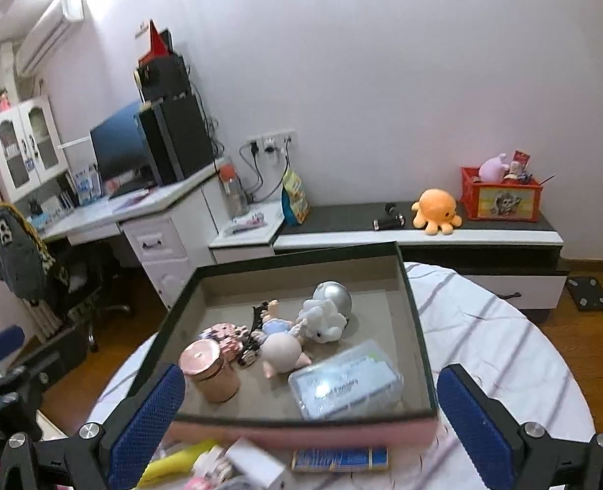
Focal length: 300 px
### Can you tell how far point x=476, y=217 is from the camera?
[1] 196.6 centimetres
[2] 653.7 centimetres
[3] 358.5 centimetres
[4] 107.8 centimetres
4

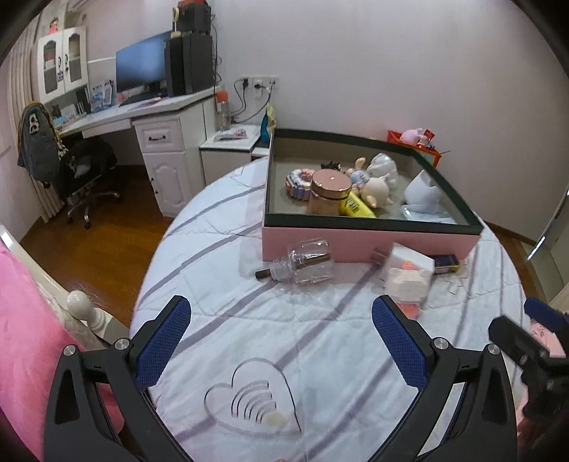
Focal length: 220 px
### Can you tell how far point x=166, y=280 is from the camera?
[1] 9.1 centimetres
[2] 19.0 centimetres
2

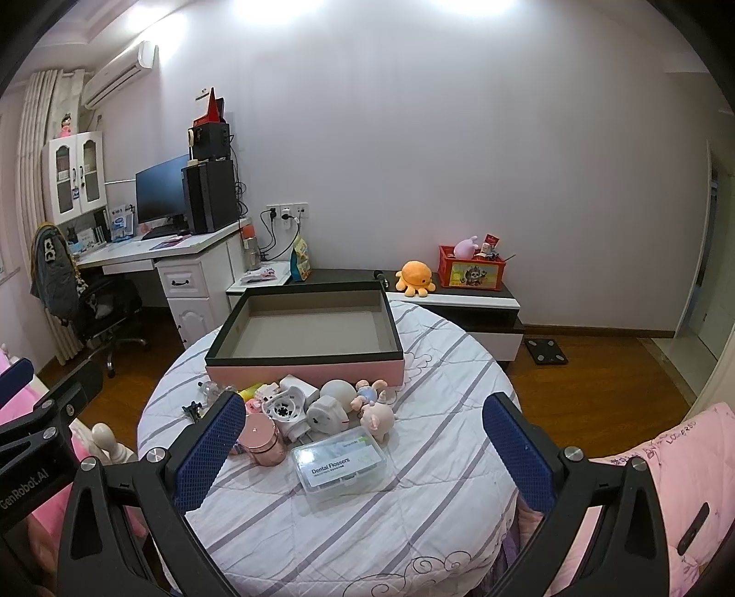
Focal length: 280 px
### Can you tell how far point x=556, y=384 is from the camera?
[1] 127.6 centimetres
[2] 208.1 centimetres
1

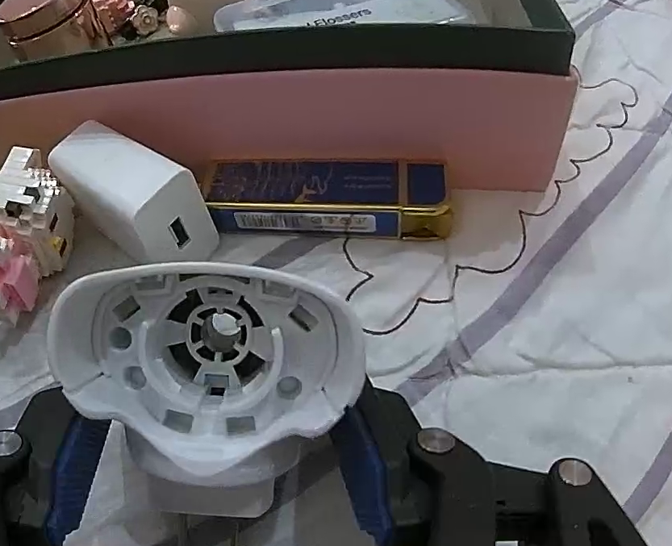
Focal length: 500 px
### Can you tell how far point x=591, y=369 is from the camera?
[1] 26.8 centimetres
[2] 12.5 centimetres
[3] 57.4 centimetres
2

